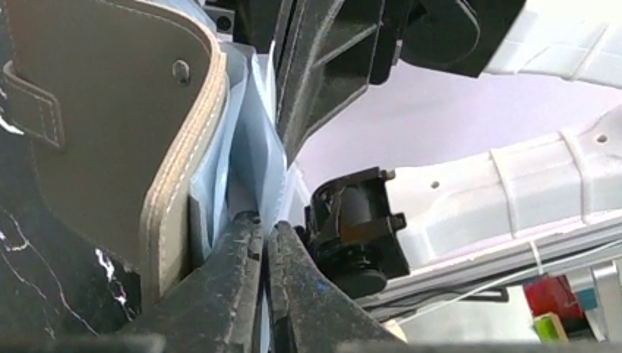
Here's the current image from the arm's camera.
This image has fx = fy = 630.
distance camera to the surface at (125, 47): 0.161 m.
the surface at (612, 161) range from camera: 0.444 m.
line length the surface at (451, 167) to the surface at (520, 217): 0.061 m.
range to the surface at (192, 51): 0.148 m.
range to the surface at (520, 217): 0.468 m.
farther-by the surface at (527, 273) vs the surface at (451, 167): 0.330 m.
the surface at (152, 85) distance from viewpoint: 0.160 m.
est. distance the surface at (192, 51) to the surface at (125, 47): 0.024 m.
